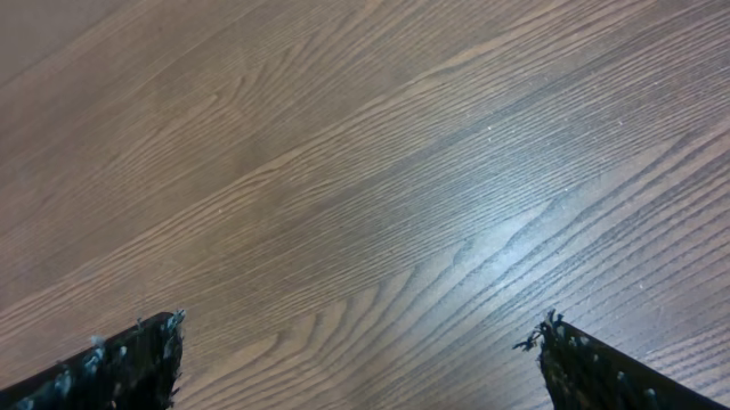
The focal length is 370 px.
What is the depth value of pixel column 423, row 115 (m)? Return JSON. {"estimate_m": 0.343}
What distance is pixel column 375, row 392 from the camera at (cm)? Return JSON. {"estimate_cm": 28.6}
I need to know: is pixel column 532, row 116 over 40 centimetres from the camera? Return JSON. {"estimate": false}
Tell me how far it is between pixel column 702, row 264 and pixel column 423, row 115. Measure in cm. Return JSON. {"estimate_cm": 23.4}
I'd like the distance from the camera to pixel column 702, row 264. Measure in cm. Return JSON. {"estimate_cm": 24.9}
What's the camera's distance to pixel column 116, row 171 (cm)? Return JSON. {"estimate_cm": 44.4}
